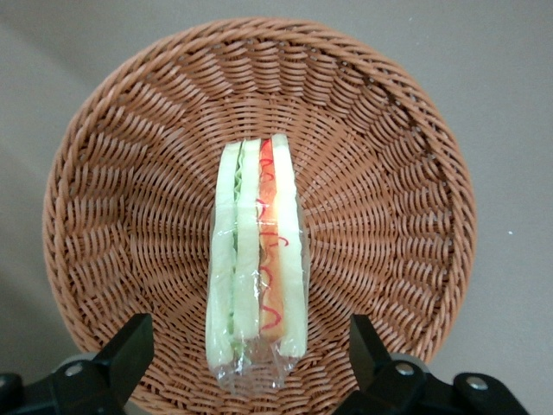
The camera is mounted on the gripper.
Is the point at 530,46 less than 10 centimeters away from where the picture was taken?
no
Tell me the distance from the camera to the point at 329,270. Measure in centimeters.
26.6
What's the distance from my viewpoint to the point at 351,22? Measure in centimeters.
25.8
From where this photo was taken, how far away is the point at 444,220? Measure in centimeters.
23.0
camera to the point at 325,53 distance pls
Measure in centimeters.
21.7
